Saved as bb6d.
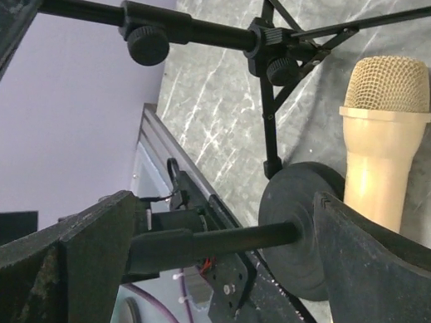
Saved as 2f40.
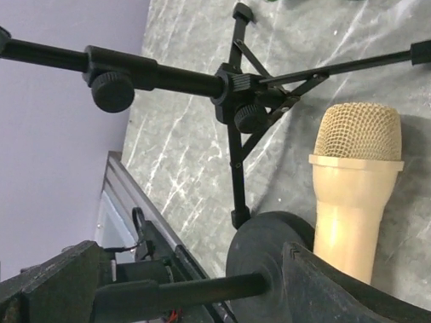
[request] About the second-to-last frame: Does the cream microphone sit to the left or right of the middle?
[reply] Right
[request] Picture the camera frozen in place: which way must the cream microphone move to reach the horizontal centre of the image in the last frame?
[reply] Left
